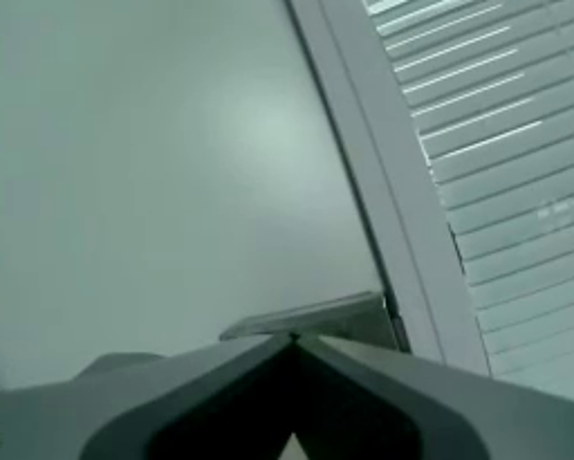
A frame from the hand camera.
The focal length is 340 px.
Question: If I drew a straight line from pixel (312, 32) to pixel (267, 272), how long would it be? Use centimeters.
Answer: They're about 21.6cm apart.

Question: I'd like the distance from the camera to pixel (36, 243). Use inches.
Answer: It's 17.6in away.

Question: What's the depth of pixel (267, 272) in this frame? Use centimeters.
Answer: It's 31.8cm away.

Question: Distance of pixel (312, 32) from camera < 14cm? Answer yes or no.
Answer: no

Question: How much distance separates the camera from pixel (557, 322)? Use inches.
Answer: Pixel (557, 322) sits about 9.0in away.

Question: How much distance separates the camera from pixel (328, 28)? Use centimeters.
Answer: Roughly 24.1cm from the viewpoint.

